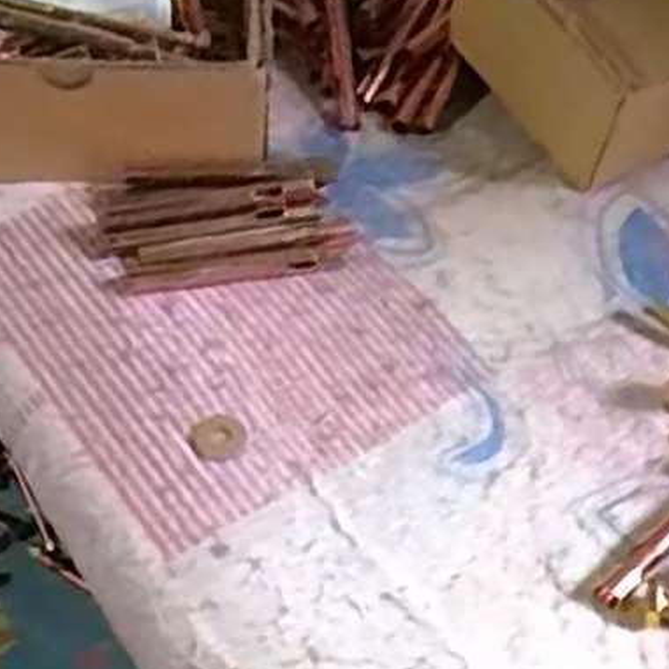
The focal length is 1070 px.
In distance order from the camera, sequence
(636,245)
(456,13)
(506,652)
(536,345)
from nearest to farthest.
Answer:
(506,652)
(536,345)
(636,245)
(456,13)

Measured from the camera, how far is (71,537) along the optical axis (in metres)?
0.420

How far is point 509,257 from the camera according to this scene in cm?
51.9

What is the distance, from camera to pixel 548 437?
462 mm

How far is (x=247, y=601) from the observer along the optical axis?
39.3 cm

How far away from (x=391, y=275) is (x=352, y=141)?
111 mm

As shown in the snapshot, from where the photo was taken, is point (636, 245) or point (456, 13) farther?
point (456, 13)

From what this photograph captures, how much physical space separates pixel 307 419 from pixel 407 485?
0.170 ft

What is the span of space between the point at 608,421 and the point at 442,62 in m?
0.243

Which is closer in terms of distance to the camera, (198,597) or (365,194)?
(198,597)

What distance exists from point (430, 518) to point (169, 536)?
0.343ft

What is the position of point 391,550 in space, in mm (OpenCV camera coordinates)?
(23, 85, 414)

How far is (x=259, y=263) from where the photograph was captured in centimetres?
49.8

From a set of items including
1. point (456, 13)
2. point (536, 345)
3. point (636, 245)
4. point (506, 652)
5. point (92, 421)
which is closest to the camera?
point (506, 652)

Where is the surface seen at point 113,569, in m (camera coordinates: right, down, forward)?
(-0.085, 0.090, 0.404)

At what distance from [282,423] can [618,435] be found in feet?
0.483

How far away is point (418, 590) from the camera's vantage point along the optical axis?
0.402 m

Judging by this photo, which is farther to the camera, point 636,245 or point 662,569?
point 636,245

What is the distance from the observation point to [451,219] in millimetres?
540

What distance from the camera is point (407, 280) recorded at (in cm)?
50.6

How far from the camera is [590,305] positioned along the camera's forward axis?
510 millimetres

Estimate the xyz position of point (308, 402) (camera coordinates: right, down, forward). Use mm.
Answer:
(-11, 29, 458)

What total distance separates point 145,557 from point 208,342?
10.4cm
